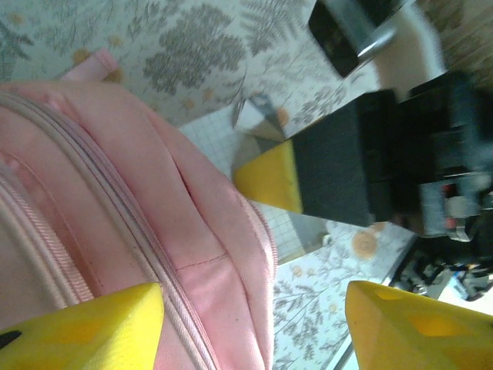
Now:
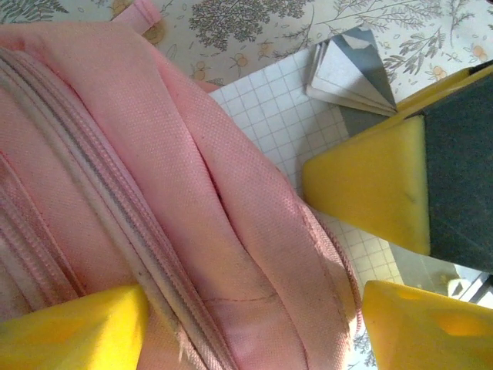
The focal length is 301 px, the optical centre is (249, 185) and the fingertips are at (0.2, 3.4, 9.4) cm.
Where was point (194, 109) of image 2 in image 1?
[172, 140]
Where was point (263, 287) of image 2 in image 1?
[218, 249]
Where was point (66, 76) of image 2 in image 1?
[81, 121]
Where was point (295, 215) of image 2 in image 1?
[236, 201]
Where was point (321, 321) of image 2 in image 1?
[254, 267]
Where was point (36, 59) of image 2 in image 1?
[58, 109]
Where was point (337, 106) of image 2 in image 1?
[253, 136]
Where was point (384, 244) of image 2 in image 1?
[282, 211]
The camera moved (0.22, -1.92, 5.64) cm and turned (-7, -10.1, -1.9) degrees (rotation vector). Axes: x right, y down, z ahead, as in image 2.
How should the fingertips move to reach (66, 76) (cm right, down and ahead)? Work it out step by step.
Same point in image 1: (81, 121)
Lens distortion: small
Without the rotation = (81, 121) rotated by (7, 10.1, 1.9) degrees = (143, 83)
Parallax in x = 143 - 66 = 77 px
Pixels from centre = 143 - 249 = -106 px
Depth = (focal length * move right - pixels from centre * move ahead) / parallax = (301 * 0.22 - (-106) * 5.64) / 77 = (66.22 - (-597.84)) / 77 = 664.06 / 77 = 8.6 cm
Right of the camera = (x - centre x) * depth / focal length = (66 - 249) * 8.6 / 301 = -5.2 cm
Down from the camera = (y - centre y) * depth / focal length = (76 - 185) * 8.6 / 301 = -3.1 cm
Offset = (right, down, depth) - fingertips = (-5.2, -3.1, 8.6) - (0.2, 3.4, 9.4) = (-5.4, -6.5, -0.8) cm
Between the fingers? no
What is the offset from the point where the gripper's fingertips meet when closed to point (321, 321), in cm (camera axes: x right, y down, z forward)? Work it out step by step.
Same point in image 1: (254, 267)
Lens distortion: small
Without the rotation = (254, 267) rotated by (7, 10.1, 1.9) degrees = (305, 231)
Parallax in y = 231 - 321 = -90 px
Pixels from centre = 231 - 185 = 46 px
Depth = (focal length * move down - pixels from centre * move ahead) / parallax = (301 * (-1.92) - 46 * 5.64) / (-90) = (-577.92 - 259.44) / (-90) = -837.36 / (-90) = 9.3 cm
Right of the camera = (x - centre x) * depth / focal length = (321 - 249) * 9.3 / 301 = 2.2 cm
Down from the camera = (y - centre y) * depth / focal length = (321 - 185) * 9.3 / 301 = 4.2 cm
Offset = (right, down, depth) - fingertips = (2.2, 4.2, 9.3) - (0.2, 3.4, 9.4) = (2.0, 0.8, -0.1) cm
Between the fingers? maybe
